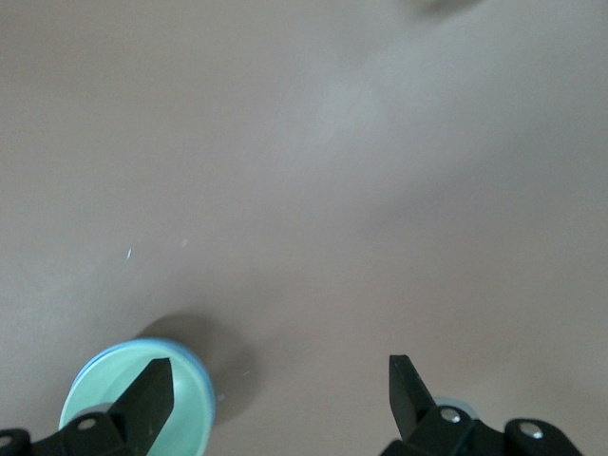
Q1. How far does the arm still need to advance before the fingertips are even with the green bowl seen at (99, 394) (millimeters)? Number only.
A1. 163

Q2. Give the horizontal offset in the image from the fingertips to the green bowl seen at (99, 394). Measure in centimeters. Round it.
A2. left 18

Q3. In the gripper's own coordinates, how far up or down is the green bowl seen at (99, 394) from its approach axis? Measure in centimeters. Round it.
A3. down 11

